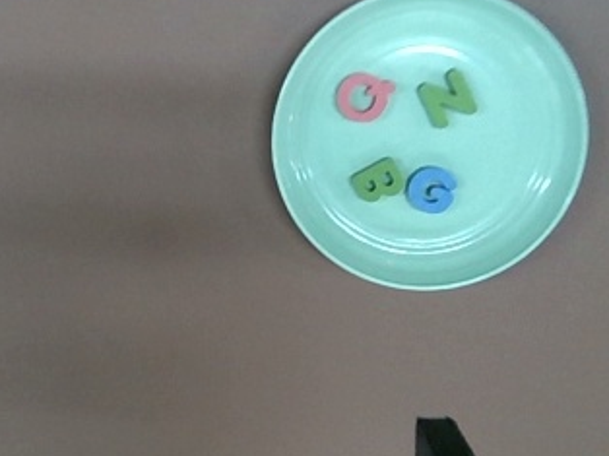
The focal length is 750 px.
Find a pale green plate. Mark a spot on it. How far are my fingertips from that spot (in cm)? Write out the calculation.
Where the fingertips would meet: at (195, 433), depth ≈ 16.4 cm
Pale green plate: at (509, 146), depth ≈ 49.5 cm
Forward = object depth - fingertip depth = 49.5 - 16.4 = 33.1 cm
Right of the fingertips ≈ 18.5 cm
Down from the fingertips ≈ -6.9 cm
Distance = √(forward² + right² + down²) = √(33.1² + 18.5² + (-6.9)²) = 38.5 cm
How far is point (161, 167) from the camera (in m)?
0.52
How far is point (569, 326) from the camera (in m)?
0.52
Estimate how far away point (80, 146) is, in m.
0.52
